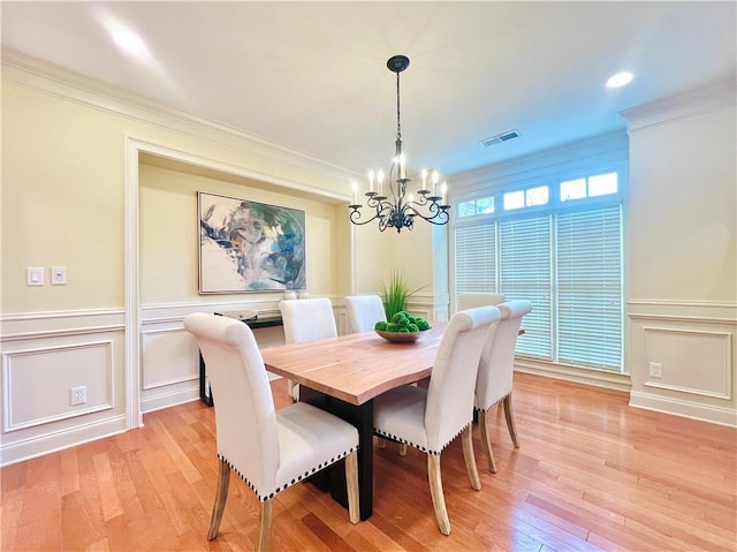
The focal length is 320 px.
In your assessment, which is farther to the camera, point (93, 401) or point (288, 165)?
point (288, 165)

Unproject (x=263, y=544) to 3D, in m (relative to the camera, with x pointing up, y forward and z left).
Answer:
(-1.00, 1.18, 0.39)

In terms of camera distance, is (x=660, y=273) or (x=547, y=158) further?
(x=547, y=158)

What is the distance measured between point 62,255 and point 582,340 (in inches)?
182

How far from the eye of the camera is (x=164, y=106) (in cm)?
255

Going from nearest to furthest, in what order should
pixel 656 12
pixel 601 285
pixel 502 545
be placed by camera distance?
pixel 502 545 < pixel 656 12 < pixel 601 285

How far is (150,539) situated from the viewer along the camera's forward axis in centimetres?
141

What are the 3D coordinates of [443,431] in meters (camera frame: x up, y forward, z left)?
(-0.74, 1.50, -0.36)

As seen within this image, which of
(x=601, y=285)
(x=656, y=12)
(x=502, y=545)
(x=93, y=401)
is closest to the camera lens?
(x=502, y=545)

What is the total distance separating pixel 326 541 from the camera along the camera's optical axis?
1.40m

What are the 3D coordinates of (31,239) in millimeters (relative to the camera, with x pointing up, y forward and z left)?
(241, 2072, 2202)

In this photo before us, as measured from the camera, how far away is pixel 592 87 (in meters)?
2.37

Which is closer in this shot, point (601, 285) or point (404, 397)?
point (404, 397)

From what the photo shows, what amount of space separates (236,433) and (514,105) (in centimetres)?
298

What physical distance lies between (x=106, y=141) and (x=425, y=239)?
3.37 metres

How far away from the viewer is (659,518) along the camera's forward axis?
151 centimetres

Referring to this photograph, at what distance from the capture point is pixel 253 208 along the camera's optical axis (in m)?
3.46

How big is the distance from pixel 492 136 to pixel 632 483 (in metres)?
2.91

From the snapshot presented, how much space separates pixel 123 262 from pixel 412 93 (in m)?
2.55

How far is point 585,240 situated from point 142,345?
443 centimetres

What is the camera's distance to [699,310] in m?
2.52

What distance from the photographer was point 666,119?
2627 millimetres

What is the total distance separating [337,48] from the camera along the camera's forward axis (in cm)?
194
